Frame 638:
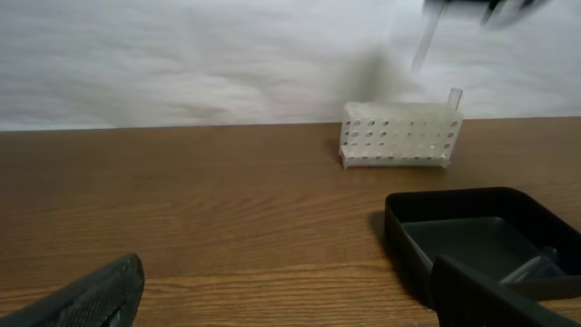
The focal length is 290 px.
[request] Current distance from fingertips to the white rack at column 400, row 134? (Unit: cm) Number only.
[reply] 41.5
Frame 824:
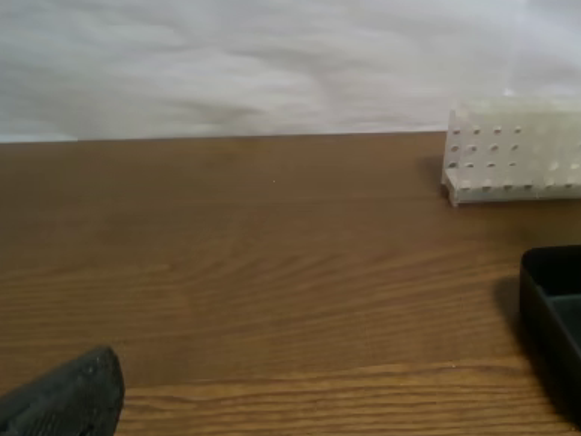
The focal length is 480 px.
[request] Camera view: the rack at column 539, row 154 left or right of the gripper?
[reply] right
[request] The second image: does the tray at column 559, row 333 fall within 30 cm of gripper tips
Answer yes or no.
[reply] yes
